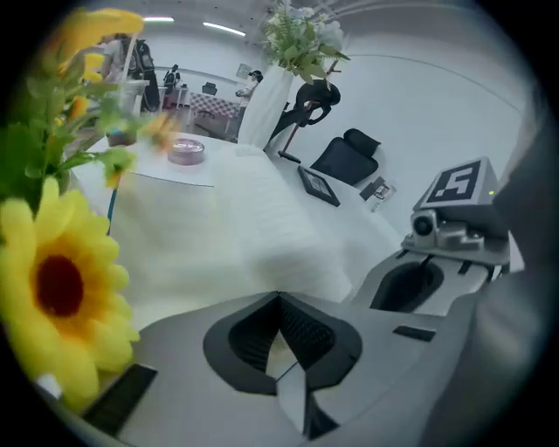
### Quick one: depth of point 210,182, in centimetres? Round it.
18 cm

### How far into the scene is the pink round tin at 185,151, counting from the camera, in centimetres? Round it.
17 cm

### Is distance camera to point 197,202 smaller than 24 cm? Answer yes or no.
yes

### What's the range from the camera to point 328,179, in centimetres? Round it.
54 cm

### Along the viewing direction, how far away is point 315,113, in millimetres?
1463 mm

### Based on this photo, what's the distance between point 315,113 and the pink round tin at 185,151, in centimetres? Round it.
202 cm

